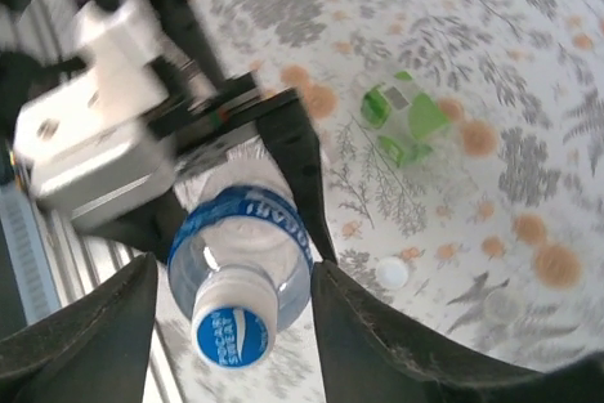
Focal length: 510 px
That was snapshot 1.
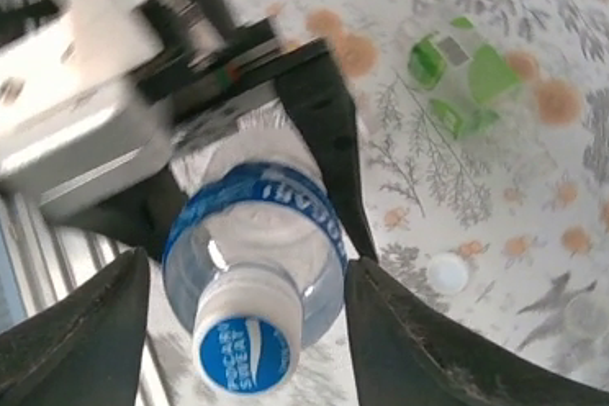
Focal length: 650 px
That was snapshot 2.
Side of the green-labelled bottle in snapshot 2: right.
